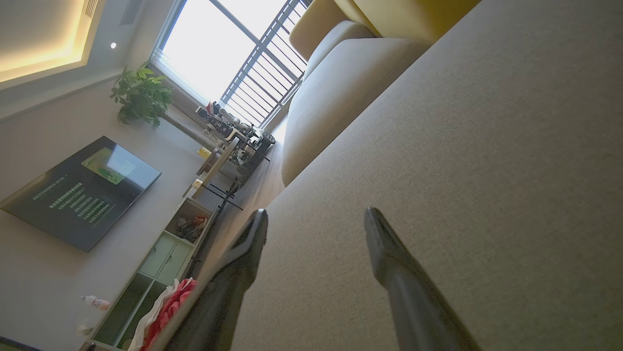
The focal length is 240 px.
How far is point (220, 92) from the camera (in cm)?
398.0
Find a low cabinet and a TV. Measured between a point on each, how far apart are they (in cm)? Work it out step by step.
Low cabinet: at (160, 263), depth ≈ 207.9 cm
TV: at (78, 194), depth ≈ 220.4 cm
Offset in the image plane ≈ 107.5 cm
Depth offset = 220.4 − 207.9 = 12.5 cm
Straight-line distance = √(offset in the image plane² + depth offset²) = √(107.5² + 12.5²) = 108.2 cm
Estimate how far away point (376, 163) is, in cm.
29.4
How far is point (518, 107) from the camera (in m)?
0.188
